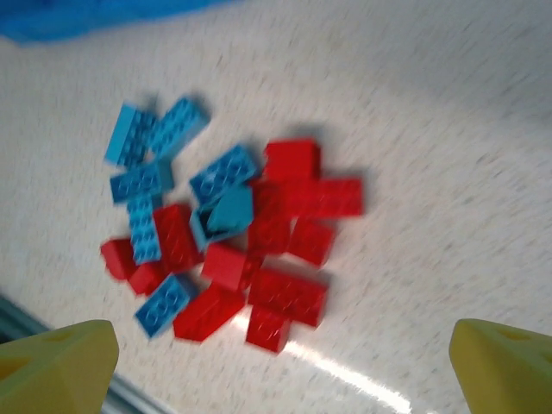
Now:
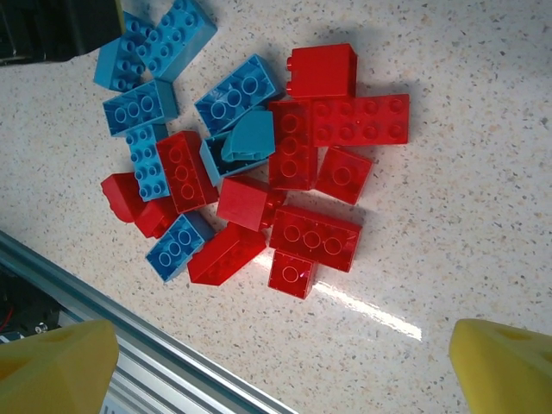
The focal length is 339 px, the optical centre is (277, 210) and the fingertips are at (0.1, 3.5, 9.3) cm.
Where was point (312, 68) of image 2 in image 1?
[283, 156]
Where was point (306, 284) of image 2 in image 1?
[279, 340]
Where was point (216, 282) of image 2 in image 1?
[198, 339]
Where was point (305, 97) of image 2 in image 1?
[278, 178]
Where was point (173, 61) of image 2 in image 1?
[172, 145]
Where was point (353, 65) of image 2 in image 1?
[316, 154]
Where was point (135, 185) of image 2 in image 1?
[130, 249]
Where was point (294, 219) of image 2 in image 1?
[269, 280]
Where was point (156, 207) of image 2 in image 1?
[147, 268]
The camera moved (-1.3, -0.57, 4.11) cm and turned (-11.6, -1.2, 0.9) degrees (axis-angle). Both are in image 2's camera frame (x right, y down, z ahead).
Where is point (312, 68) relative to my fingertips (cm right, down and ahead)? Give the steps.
Match in image 1: (283, 156)
Lens distortion: small
With the camera's turn undone = (283, 156) rotated by (11.6, 1.2, -0.9) degrees = (289, 82)
Disparity in x = 289 - 312 = -23 px
Pixels from centre = 289 - 277 = 12 px
Depth = (focal length * move right - pixels from centre * move ahead) / disparity = (339 * (-1.3) - 12 * 4.11) / (-23) = (-440.7 - 49.32) / (-23) = -490.02 / (-23) = 21.3 cm
Right of the camera = (x - centre x) * depth / focal length = (312 - 277) * 21.3 / 339 = 2.2 cm
Down from the camera = (y - centre y) * depth / focal length = (68 - 210) * 21.3 / 339 = -8.9 cm
Offset = (right, down, depth) - fingertips = (2.2, -8.9, 21.3) - (0.1, 3.5, 9.3) = (2.1, -12.4, 12.0) cm
Between the fingers? no
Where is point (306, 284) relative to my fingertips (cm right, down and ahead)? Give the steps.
Match in image 1: (279, 340)
Lens distortion: small
With the camera's turn undone = (279, 340) rotated by (11.6, 1.2, -0.9) degrees = (287, 266)
Disparity in x = 287 - 306 = -19 px
Pixels from centre = 287 - 277 = 10 px
Depth = (focal length * move right - pixels from centre * move ahead) / disparity = (339 * (-1.3) - 10 * 4.11) / (-19) = (-440.7 - 41.1) / (-19) = -481.8 / (-19) = 25.4 cm
Right of the camera = (x - centre x) * depth / focal length = (306 - 277) * 25.4 / 339 = 2.2 cm
Down from the camera = (y - centre y) * depth / focal length = (284 - 210) * 25.4 / 339 = 5.5 cm
Offset = (right, down, depth) - fingertips = (2.2, 5.5, 25.4) - (0.1, 3.5, 9.3) = (2.1, 2.0, 16.1) cm
Between the fingers? no
